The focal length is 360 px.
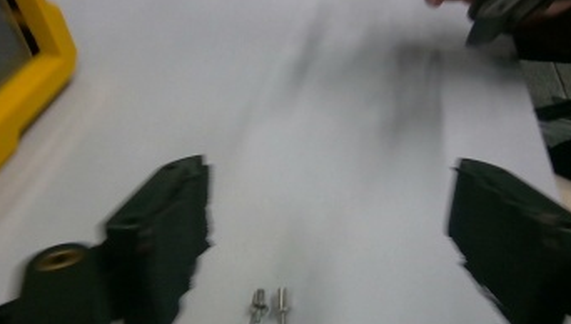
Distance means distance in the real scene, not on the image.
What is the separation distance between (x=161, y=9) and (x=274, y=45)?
11.2cm

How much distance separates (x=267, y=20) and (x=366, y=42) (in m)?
0.094

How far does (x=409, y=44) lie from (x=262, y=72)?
5.92 inches

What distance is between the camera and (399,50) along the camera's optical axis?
333 mm

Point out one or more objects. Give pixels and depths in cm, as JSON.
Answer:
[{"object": "screws", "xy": [282, 308], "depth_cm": 17.7}]

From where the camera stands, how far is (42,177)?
0.210m

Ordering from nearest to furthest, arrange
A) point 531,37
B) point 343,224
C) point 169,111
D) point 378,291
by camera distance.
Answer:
1. point 378,291
2. point 343,224
3. point 169,111
4. point 531,37

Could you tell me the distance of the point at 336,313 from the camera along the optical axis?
0.180 m

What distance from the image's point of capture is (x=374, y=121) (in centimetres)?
27.1

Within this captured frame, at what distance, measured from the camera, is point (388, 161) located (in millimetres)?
248

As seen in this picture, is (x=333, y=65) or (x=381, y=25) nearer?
(x=333, y=65)

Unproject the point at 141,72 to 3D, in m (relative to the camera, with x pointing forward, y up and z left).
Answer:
(0.276, 0.067, 0.109)

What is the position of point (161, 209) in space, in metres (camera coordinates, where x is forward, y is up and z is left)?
(0.072, -0.010, 0.025)

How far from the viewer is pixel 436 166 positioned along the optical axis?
0.818ft

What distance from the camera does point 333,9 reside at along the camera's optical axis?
36.7 cm

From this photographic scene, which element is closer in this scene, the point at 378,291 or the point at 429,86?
the point at 378,291

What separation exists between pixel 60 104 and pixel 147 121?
6.0 cm

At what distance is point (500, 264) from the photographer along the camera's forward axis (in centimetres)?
7.8
